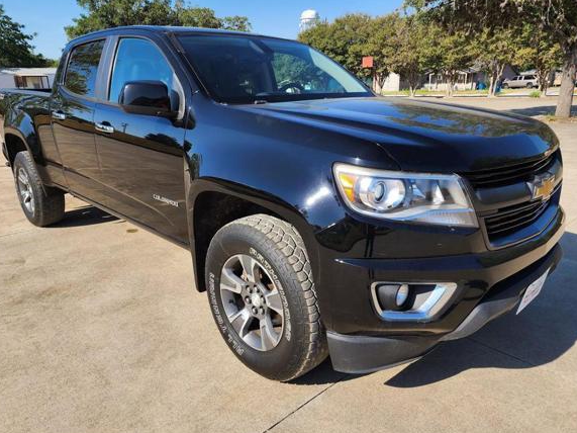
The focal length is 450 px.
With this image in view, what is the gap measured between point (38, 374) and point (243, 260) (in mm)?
1271

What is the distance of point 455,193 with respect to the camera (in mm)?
1748

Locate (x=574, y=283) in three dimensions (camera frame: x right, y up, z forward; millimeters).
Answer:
(2095, -493, 3323)

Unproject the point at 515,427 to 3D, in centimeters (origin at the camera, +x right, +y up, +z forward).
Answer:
(101, -94, 201)

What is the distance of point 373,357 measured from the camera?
1.85m

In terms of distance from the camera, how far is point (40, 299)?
3143mm

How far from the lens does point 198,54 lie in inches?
108

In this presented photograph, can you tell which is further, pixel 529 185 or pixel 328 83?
pixel 328 83

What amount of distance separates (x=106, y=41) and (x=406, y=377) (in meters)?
3.12

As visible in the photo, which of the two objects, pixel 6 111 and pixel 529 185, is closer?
pixel 529 185

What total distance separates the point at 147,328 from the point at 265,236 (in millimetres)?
1262

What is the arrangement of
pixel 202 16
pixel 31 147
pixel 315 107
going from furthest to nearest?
pixel 202 16 → pixel 31 147 → pixel 315 107

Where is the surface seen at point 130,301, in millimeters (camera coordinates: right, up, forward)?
(-1106, -599, 3121)

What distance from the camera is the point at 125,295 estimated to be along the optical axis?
126 inches

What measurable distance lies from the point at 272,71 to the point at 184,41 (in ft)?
2.03

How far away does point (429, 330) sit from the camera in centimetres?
181

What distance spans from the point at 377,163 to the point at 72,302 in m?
2.45

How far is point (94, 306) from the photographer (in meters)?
3.06

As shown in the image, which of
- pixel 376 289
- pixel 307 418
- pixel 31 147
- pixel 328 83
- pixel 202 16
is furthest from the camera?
pixel 202 16

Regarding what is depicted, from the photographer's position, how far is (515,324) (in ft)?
9.31

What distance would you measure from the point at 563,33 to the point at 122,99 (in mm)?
16144

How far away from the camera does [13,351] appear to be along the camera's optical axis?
2548 millimetres

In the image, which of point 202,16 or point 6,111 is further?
point 202,16
